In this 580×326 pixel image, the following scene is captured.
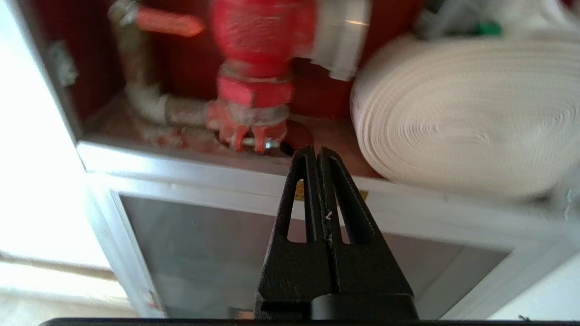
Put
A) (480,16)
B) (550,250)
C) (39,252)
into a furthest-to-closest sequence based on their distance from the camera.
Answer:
(39,252) → (550,250) → (480,16)

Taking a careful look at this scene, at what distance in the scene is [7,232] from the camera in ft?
2.947

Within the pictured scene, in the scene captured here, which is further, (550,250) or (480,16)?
(550,250)

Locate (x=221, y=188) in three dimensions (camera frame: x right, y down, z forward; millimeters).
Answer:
(-90, 30, 372)

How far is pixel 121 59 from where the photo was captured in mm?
355

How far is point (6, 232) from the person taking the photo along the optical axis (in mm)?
903

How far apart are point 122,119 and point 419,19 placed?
392 mm

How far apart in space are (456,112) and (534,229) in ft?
0.617

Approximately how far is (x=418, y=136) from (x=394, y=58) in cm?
9.4

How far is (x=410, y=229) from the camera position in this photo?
384mm

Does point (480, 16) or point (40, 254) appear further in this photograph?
point (40, 254)

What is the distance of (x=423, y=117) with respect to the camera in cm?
32.8

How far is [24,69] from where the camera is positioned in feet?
0.940

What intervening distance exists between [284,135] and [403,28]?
7.98 inches

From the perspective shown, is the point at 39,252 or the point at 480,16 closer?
the point at 480,16

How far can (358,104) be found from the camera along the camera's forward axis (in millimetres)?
340

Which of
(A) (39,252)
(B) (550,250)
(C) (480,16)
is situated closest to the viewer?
(C) (480,16)

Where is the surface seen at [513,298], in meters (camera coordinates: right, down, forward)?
(0.352, 0.213, 0.464)

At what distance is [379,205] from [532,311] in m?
0.322

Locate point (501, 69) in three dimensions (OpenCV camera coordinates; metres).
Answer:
(0.209, -0.096, 0.290)

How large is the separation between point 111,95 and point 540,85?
1.693ft

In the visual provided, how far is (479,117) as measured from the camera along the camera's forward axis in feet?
1.060

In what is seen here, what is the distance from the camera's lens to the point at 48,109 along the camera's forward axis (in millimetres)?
316
